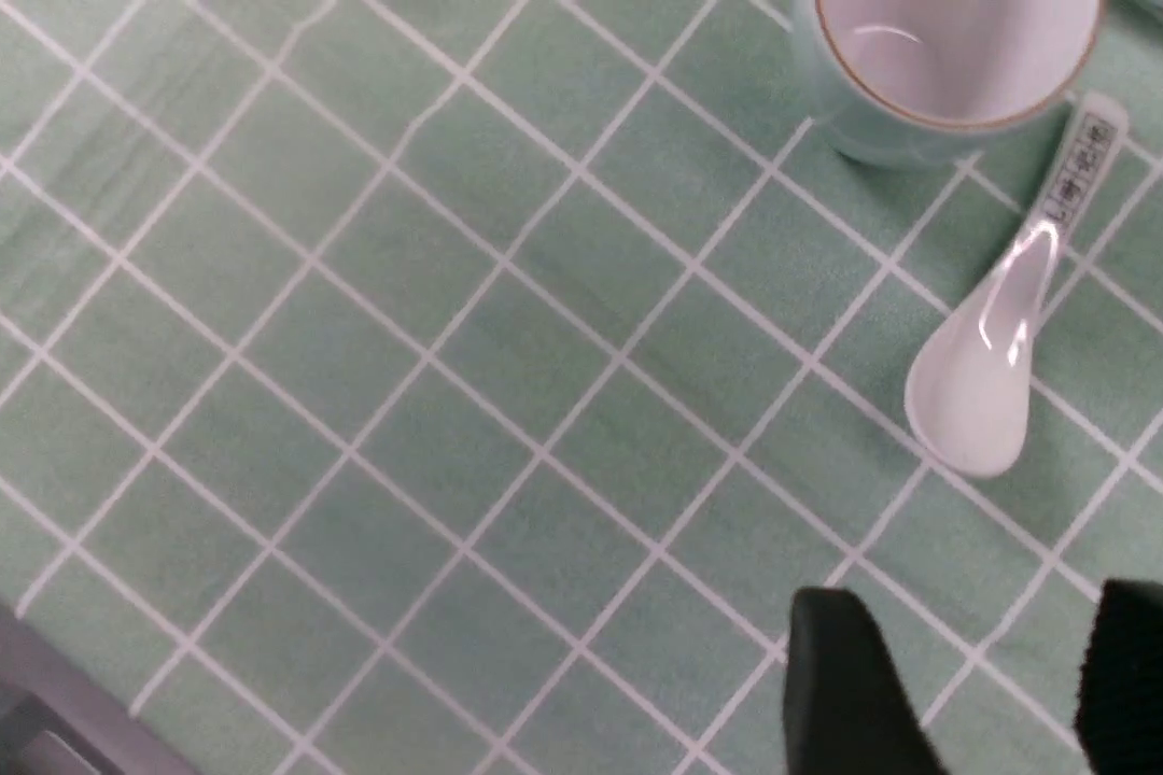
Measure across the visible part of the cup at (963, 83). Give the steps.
Physical size ≈ 6.7 cm
Edge pixels: (803, 83), (1069, 83)
Size in pixels = 1069 − 803 = 266 px
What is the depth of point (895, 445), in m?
0.312
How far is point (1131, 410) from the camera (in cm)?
31.1
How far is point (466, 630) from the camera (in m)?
0.310
